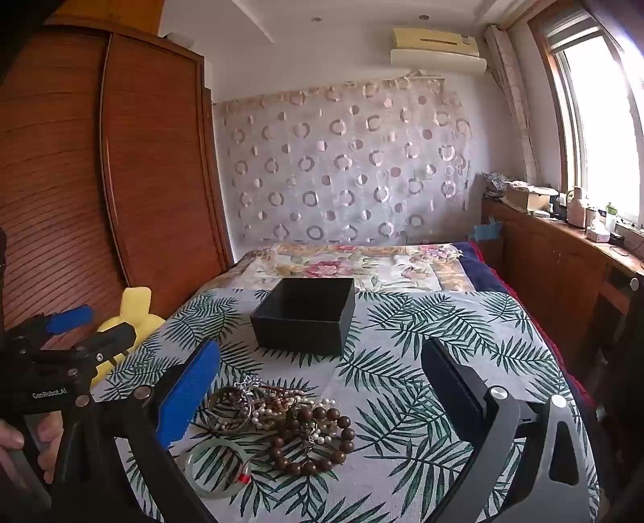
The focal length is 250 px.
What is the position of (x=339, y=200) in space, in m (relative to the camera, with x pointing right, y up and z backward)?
(0.166, 0.628, -2.137)

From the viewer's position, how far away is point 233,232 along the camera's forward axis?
7.971 feet

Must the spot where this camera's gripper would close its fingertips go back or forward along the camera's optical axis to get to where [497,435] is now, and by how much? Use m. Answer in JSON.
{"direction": "back", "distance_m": 0.087}

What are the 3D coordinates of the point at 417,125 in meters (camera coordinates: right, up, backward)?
(0.821, 1.244, -1.732)

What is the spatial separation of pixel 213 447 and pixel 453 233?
2300 millimetres

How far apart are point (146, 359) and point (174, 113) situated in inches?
47.93

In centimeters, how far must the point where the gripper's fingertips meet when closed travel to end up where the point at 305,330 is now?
18.8

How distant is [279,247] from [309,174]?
0.865m

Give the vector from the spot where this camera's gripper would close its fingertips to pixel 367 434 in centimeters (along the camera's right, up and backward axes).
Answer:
(4.5, -12.5, -7.5)

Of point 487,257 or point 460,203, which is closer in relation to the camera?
point 487,257

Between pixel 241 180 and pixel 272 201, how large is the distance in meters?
0.379

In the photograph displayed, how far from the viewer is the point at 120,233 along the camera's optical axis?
726 mm

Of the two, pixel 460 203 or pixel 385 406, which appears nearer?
pixel 385 406

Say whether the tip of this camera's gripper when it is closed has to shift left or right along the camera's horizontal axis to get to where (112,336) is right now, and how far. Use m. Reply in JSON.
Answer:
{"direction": "left", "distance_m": 0.138}

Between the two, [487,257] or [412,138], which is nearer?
[487,257]

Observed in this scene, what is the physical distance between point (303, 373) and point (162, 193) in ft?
3.591

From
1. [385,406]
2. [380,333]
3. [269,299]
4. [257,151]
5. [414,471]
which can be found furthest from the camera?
[257,151]

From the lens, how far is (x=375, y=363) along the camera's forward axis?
298 mm

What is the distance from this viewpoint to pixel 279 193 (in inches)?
86.84

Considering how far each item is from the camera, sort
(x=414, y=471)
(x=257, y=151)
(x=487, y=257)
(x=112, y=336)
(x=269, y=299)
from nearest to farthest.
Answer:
1. (x=112, y=336)
2. (x=414, y=471)
3. (x=269, y=299)
4. (x=487, y=257)
5. (x=257, y=151)

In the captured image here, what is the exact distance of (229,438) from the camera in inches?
8.17

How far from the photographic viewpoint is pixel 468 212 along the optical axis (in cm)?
191.0

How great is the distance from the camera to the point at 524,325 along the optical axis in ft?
0.948

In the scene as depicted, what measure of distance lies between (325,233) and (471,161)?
60.45 inches

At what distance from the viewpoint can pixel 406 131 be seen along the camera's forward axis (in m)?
1.778

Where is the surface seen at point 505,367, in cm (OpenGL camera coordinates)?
(23.6, -12.3, -23.4)

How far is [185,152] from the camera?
1.074 m
